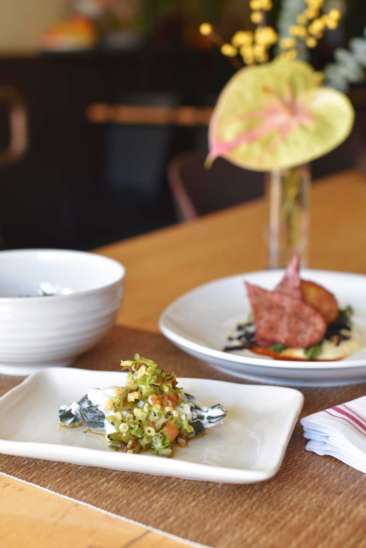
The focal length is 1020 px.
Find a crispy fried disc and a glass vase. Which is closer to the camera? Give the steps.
Crispy fried disc: pixel (320, 300), depth ≈ 100.6 cm
Glass vase: pixel (288, 215), depth ≈ 125.7 cm
Depths: 100.6 < 125.7
Closer to the camera: crispy fried disc
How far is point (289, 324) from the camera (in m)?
0.98
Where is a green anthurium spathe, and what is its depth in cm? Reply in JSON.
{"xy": [277, 118], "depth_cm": 115.9}
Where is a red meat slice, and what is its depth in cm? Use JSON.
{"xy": [284, 319], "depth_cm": 98.6}
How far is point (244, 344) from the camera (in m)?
1.02
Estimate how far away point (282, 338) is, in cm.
98.5
